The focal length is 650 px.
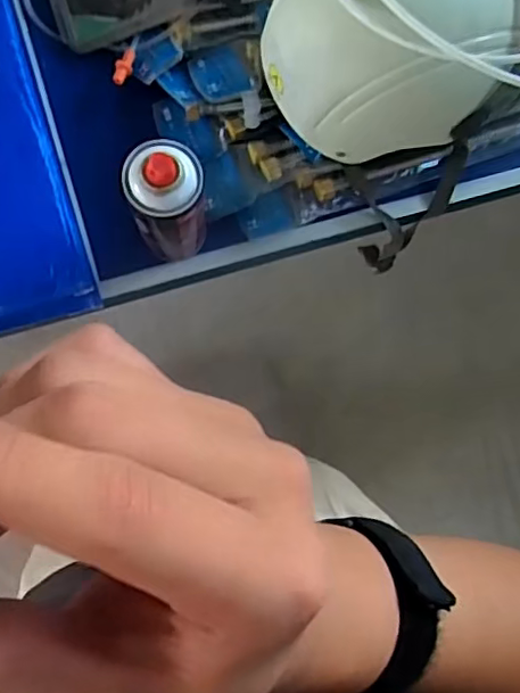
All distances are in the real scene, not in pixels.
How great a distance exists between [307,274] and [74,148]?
0.846 metres

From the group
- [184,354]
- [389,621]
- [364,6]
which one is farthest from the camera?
[184,354]

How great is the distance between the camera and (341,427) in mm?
1523

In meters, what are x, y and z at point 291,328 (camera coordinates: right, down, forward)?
(0.074, -0.042, 1.480)

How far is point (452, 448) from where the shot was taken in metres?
1.520

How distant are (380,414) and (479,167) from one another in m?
0.894

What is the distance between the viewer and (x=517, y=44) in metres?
0.565

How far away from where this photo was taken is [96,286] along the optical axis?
65.7 cm

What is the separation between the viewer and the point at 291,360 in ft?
4.880

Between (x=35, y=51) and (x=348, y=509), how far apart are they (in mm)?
560

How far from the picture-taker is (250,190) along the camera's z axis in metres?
0.665

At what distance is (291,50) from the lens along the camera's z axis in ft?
1.888

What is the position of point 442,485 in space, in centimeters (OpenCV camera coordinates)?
(43.2, 32.8, 152.1)

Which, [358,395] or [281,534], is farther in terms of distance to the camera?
[358,395]

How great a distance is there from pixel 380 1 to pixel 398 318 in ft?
3.408

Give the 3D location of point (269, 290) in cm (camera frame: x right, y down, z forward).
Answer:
(2.1, -12.6, 145.3)

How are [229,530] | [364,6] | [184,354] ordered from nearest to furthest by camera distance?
[229,530] < [364,6] < [184,354]

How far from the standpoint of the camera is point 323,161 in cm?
67.0

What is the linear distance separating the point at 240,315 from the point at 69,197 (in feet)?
2.620

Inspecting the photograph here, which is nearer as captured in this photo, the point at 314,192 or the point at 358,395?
the point at 314,192

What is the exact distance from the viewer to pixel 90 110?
67.6 centimetres

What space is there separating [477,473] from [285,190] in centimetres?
107.3
